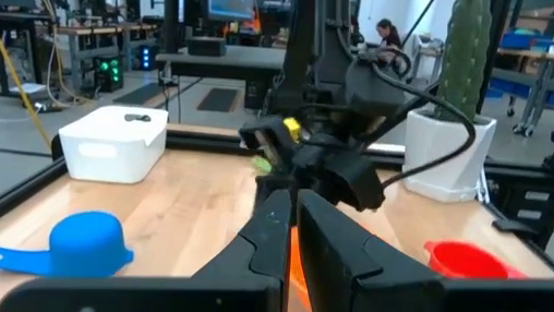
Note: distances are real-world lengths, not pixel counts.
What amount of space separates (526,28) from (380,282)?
615.4cm

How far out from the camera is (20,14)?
3385 mm

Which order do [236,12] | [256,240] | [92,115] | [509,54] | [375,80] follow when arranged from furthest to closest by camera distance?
1. [509,54]
2. [236,12]
3. [92,115]
4. [375,80]
5. [256,240]

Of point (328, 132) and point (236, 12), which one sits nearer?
point (328, 132)

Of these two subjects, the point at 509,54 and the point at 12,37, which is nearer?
the point at 12,37

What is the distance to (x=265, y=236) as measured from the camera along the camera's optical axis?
2.93 inches

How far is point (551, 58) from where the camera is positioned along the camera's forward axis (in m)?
3.906

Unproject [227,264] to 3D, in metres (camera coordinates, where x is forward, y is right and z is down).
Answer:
(0.062, -0.009, 0.019)

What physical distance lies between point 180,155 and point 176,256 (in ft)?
1.076

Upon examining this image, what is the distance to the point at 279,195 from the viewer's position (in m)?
0.102

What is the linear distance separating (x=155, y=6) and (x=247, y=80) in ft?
16.212

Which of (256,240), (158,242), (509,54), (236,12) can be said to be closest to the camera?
(256,240)

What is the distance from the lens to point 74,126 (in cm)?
57.2

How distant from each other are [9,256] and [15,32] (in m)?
4.707

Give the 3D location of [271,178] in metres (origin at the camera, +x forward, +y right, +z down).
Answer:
(0.362, -0.007, 0.023)

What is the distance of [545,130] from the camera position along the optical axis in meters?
4.592

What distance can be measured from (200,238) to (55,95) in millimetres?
4385

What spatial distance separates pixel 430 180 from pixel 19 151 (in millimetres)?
3017

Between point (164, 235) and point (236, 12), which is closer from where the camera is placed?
point (164, 235)

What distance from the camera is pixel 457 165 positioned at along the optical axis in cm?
59.9

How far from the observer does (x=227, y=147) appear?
0.736 metres

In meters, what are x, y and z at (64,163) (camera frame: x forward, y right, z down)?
(0.575, -0.358, 0.012)

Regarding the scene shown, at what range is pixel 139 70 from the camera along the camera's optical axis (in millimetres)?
5568
